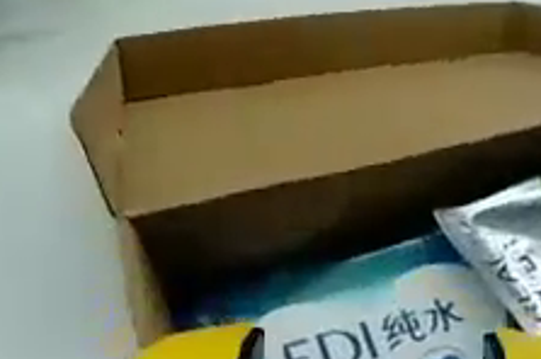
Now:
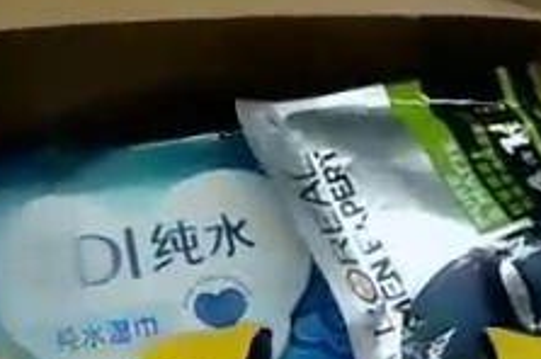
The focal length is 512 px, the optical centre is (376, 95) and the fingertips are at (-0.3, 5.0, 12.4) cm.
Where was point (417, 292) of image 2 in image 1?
out of view
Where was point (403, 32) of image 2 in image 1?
out of view
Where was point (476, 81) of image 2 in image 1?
out of view
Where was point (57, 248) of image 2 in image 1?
[304, 346]
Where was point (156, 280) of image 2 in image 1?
[391, 357]
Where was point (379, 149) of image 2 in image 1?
out of view
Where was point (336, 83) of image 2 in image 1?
[501, 180]
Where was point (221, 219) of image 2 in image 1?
[435, 303]
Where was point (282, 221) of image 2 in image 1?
[484, 299]
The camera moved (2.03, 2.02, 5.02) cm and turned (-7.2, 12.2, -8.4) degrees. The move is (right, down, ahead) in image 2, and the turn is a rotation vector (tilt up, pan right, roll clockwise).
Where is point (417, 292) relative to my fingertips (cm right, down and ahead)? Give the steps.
Same point in image 1: out of view, so can't triangulate
Estimated depth ~ 14.7 cm
Right of the camera ~ 1.3 cm
Down from the camera ~ 6.0 cm
Offset = (right, down, depth) - fingertips = (1.3, 6.0, 14.7) - (-0.3, 5.0, 12.4) = (1.6, 1.0, 2.3) cm
If I closed now, would that point be between the fingertips? no
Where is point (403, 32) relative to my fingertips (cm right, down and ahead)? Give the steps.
Same point in image 1: out of view, so can't triangulate
Estimated depth ~ 19.5 cm
Right of the camera = (x - centre x) * depth / focal length = (403 - 376) * 19.5 / 512 = 1.0 cm
Down from the camera = (y - centre y) * depth / focal length = (32 - 95) * 19.5 / 512 = -2.4 cm
Offset = (right, down, depth) - fingertips = (1.0, -2.4, 19.5) - (-0.3, 5.0, 12.4) = (1.3, -7.4, 7.1) cm
If I closed now, would that point be between the fingertips? no
